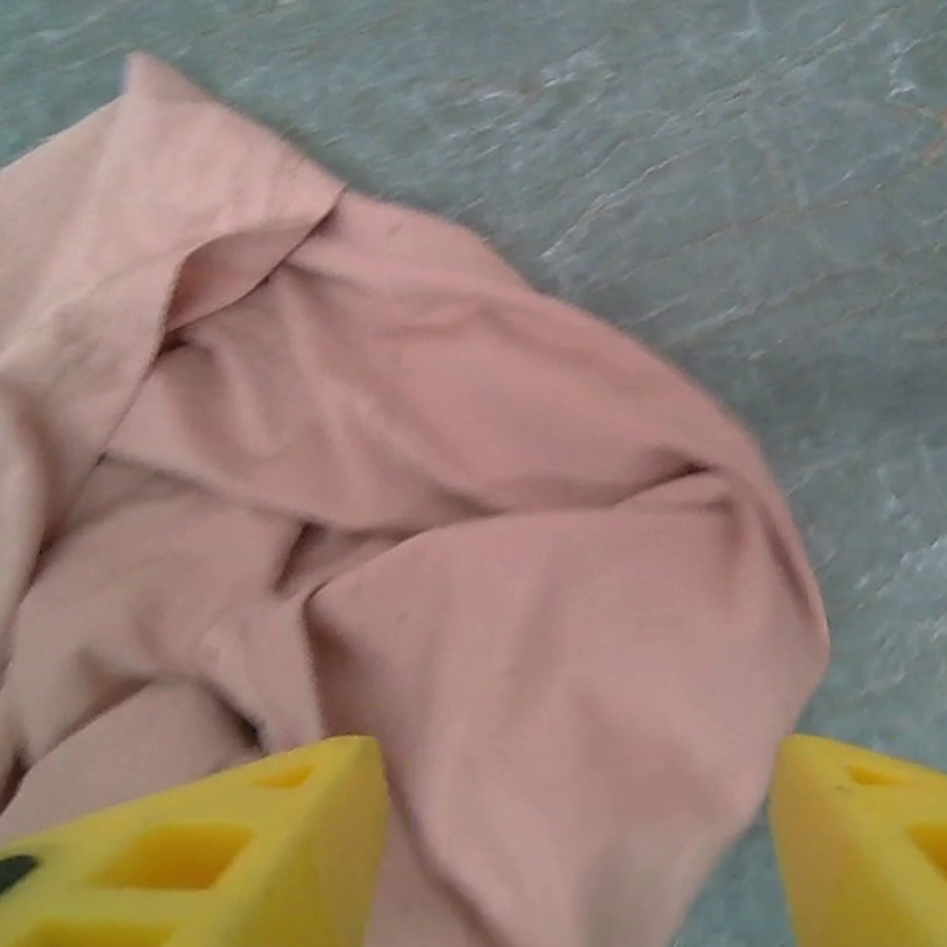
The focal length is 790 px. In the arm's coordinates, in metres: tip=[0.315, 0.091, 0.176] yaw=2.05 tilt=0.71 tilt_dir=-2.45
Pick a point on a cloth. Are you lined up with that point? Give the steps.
Cloth: pixel (282, 481)
Where the gripper would land if lowered straight down: (656, 717)
Error right in the picture ~ -0.126 m
Error up in the picture ~ 0.074 m
Picture right, in the arm's axes = (cos(yaw), sin(yaw)) = (cos(2.05), sin(2.05)) = (-0.461, 0.887)
Picture up, in the arm's axes = (-sin(yaw), cos(yaw)) = (-0.887, -0.461)
Move = error right * picture right + error up * picture up = -0.126 * (-0.461, 0.887) + 0.074 * (-0.887, -0.461) = (-0.008, -0.146) m
Goal = tip + move = (0.315, 0.091) + (-0.008, -0.146) = (0.307, -0.055) m
Distance to move = sqrt((-0.008)**2 + (-0.146)**2) = 0.146 m
Lined up (within 0.02 m)? 0.146 >= 0.02, so no
